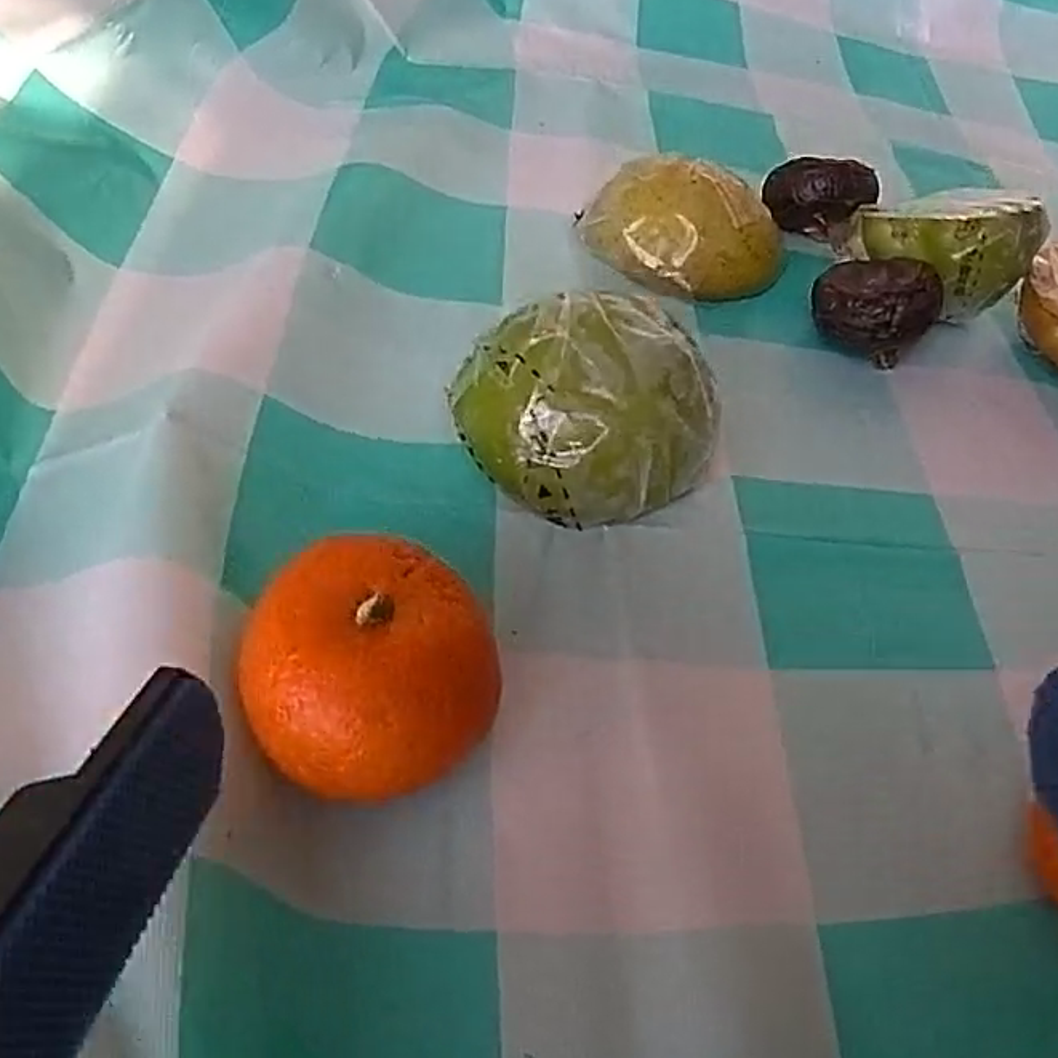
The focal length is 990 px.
If the small orange at (372, 660) were put where the green round fruit at (975, 232) is and the green round fruit at (975, 232) where the small orange at (372, 660) is, would the green round fruit at (975, 232) be moving away from the camera?

No

If the photo were rotated 180 degrees, would the green round fruit at (975, 232) be to the left or right of the plastic-wrapped green fruit at (585, 399)?

Left

With x set to the green round fruit at (975, 232)'s center column, would img[:, :x] contain the small orange at (372, 660)'s center?

Yes

For which would a laser rangefinder at the camera measure a shorter light flight time: the small orange at (372, 660) or the plastic-wrapped green fruit at (585, 399)?

The small orange

If a detector's box slid from the plastic-wrapped green fruit at (585, 399) onto the small orange at (372, 660) by mistake, did it slide left or right?

Left

Cropping away the upper part of the picture bit by bit, which of the green round fruit at (975, 232) or the plastic-wrapped green fruit at (585, 399) is the last to remain?

The plastic-wrapped green fruit

